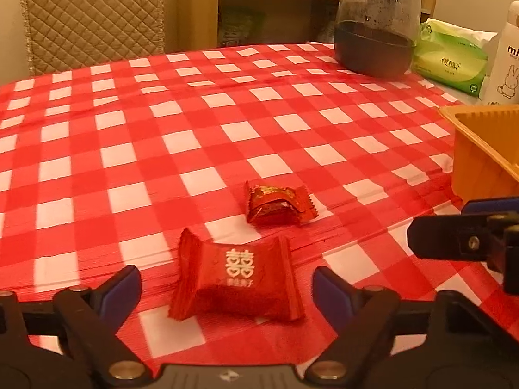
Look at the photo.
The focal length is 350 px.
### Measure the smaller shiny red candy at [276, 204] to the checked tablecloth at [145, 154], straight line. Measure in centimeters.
I'd say 12 centimeters.

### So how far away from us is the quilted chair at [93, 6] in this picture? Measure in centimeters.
It's about 84 centimeters away.

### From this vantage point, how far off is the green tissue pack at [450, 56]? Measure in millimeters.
The camera is 456 millimeters from the green tissue pack at [450, 56].

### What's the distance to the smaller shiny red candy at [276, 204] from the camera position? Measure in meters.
I'd say 0.21 meters.

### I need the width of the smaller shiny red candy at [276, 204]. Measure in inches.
About 1 inch across.

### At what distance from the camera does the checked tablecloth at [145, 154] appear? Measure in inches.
Looks like 11 inches.

